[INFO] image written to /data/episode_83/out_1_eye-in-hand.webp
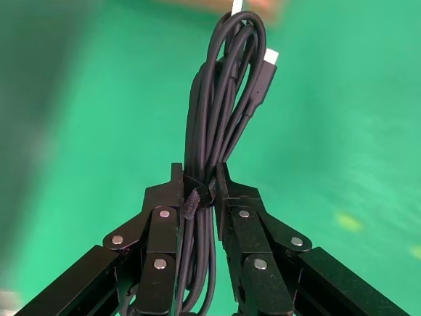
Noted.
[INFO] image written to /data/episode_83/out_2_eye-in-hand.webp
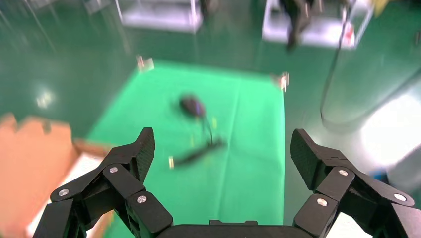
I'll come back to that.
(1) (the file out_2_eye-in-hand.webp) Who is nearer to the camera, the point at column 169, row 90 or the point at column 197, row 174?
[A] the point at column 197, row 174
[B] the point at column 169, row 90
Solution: A
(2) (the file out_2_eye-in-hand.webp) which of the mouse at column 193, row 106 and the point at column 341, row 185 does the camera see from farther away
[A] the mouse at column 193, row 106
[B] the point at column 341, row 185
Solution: A
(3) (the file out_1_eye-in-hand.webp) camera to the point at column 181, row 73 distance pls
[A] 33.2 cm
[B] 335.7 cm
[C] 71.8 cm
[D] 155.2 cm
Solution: A
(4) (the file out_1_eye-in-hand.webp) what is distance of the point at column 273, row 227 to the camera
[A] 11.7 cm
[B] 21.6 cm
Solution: A
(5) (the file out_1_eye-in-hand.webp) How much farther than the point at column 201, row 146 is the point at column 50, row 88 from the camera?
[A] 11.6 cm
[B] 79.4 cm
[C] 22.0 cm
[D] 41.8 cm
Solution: C
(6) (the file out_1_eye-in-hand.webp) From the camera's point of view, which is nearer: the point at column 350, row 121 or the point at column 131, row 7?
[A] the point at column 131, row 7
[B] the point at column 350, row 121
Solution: B
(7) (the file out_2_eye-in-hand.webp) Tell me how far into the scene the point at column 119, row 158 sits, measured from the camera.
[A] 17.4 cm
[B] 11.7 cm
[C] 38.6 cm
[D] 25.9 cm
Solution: B
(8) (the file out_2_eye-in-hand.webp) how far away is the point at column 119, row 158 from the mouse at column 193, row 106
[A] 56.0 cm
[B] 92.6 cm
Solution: A
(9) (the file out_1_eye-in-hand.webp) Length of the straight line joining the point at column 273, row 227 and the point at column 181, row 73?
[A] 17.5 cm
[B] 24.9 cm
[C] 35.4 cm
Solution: B
